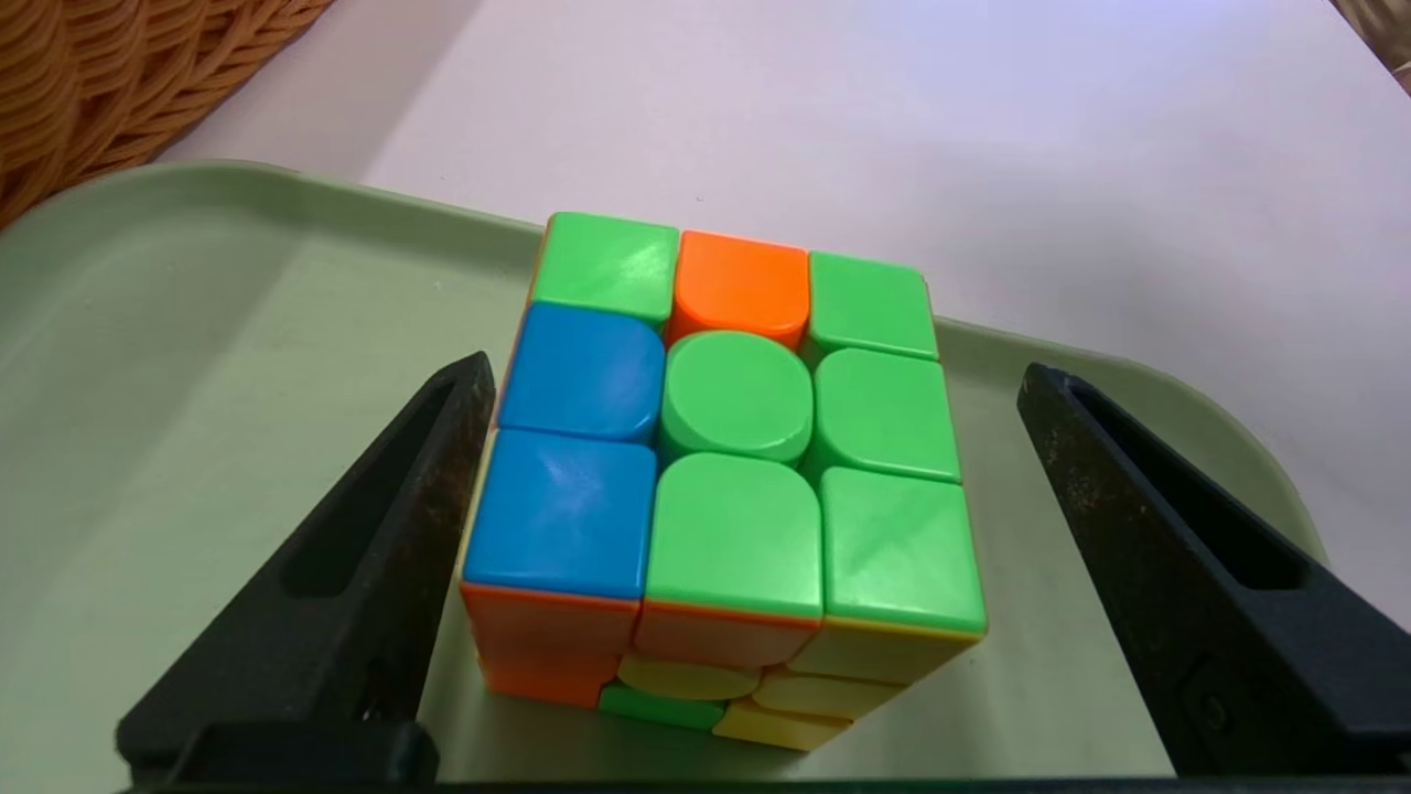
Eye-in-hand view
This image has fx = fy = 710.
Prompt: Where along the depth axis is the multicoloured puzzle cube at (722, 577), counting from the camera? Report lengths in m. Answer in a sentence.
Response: The multicoloured puzzle cube at (722, 577) sits 0.074 m from the camera.

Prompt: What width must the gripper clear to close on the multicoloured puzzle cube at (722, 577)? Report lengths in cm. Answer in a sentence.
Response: The real-world width of the multicoloured puzzle cube at (722, 577) is close to 5.5 cm.

